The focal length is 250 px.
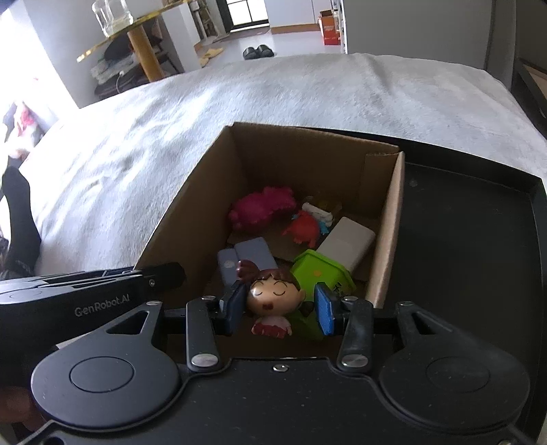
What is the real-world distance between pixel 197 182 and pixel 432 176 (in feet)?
0.861

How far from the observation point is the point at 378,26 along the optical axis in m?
1.058

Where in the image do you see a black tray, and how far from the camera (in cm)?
(471, 239), 21.6 cm

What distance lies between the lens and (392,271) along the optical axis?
221 mm

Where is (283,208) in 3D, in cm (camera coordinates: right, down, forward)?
(0.3, -1.5, 23.7)

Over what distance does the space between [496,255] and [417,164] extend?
0.147 m

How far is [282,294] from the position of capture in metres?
0.124

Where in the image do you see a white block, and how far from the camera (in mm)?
(347, 241), 215 mm

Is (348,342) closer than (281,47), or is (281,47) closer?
(348,342)

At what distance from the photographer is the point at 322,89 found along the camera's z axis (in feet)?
1.451

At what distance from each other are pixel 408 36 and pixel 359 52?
0.335 meters

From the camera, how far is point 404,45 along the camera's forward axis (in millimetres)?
1109

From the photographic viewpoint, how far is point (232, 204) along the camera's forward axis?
249 mm

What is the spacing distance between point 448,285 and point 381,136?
0.178 meters

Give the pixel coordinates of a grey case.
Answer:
(246, 259)

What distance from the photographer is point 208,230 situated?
226 millimetres

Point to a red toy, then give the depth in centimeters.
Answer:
[304,227], 22.6 centimeters

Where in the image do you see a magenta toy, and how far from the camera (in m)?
(261,207), 0.236 m

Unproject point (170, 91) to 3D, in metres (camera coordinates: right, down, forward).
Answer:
(-0.309, -0.375, 0.600)

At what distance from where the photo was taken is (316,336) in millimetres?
150

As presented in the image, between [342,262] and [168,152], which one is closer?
[342,262]

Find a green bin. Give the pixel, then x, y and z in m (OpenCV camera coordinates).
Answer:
[321,274], at (0.030, 0.036, 0.181)

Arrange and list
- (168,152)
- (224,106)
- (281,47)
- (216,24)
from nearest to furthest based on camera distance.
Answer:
(168,152) < (224,106) < (281,47) < (216,24)
